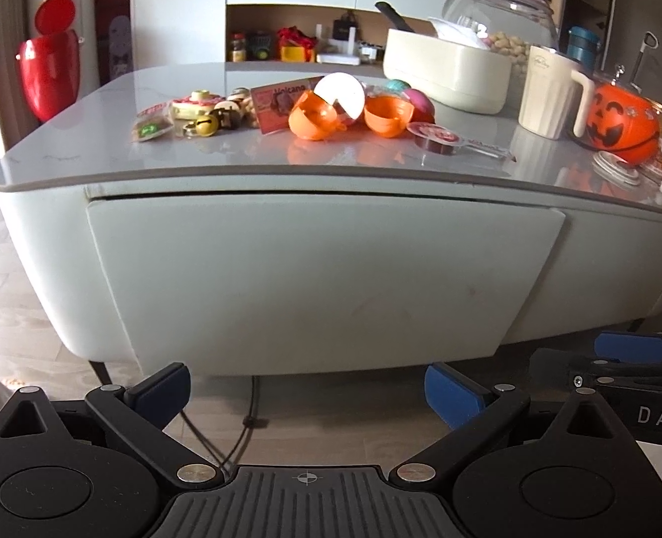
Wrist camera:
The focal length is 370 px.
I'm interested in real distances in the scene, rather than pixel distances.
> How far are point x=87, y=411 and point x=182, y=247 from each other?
8.7 in
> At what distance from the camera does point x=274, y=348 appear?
14.8 in
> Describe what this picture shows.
A robot gripper with blue-padded fingers faces a glossy white table that holds orange cups, a white pot, a pitcher, a jack-o'-lantern bucket and various small items.
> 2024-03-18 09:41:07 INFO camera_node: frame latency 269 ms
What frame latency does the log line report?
269 ms
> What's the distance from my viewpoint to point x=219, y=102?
12.8 in
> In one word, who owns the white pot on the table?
Unknown
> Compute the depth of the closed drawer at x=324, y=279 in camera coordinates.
12.9 in
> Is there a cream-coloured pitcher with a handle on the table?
Yes, there is.
